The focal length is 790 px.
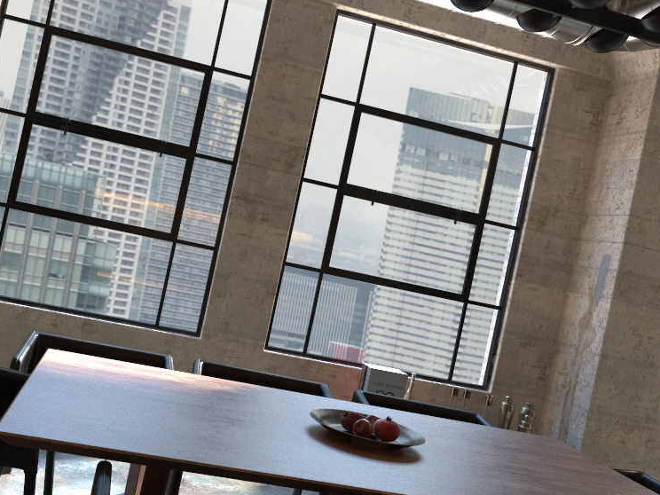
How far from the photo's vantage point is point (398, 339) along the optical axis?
5943 mm

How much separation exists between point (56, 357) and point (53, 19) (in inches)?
118

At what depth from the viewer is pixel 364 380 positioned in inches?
211

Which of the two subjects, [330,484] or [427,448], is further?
[427,448]

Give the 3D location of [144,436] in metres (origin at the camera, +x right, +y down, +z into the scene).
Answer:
(-0.55, 0.56, 2.32)

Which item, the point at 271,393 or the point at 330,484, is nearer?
the point at 330,484

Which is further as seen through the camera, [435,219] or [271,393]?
[435,219]

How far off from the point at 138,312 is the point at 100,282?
0.34 metres

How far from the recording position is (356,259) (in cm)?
584

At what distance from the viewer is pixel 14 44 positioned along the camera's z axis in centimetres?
520

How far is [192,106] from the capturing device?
550 centimetres

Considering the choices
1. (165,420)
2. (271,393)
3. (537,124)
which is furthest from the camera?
(537,124)

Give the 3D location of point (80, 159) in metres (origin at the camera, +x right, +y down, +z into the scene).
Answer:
(-1.72, -0.61, 5.34)

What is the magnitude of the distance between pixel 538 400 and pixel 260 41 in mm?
3420

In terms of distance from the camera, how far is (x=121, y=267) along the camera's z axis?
17.8 ft

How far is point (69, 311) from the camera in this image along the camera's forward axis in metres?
5.34

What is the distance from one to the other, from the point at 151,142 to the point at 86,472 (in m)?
2.33

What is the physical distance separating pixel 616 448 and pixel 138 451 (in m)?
4.42

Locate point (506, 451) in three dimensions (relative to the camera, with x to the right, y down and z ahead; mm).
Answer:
(723, 838, 3288)

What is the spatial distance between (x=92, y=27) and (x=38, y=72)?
1.58ft

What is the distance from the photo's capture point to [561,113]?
6.10 m

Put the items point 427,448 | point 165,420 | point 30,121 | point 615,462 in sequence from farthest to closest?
point 615,462 → point 30,121 → point 427,448 → point 165,420

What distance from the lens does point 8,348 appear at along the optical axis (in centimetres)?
521
